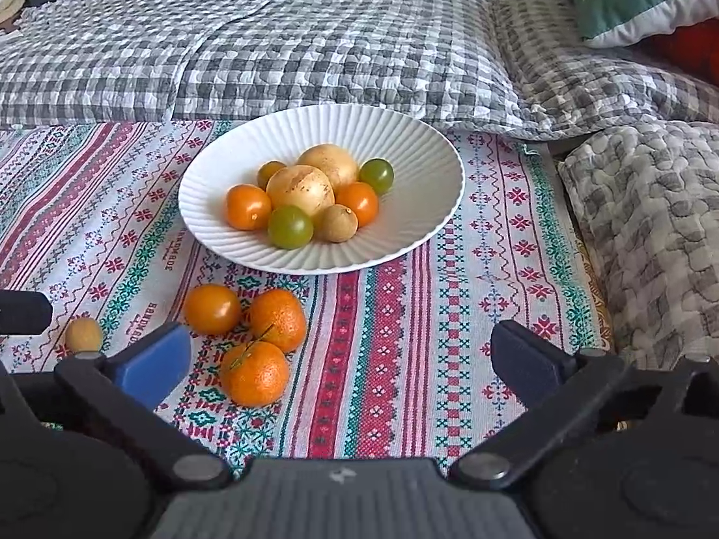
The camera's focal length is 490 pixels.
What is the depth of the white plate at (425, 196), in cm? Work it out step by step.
Actual span: about 20.7 cm
Edge pixels: (179, 206), (462, 173)
Apparent span = sqrt((462 - 179)^2 + (206 - 173)^2) = 285 px
Distance = focal length * actual span / apparent span = 490 * 20.7 / 285 = 35.6 cm
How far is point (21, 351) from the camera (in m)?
0.277
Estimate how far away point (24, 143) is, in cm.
49.7
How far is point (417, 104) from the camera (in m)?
0.445
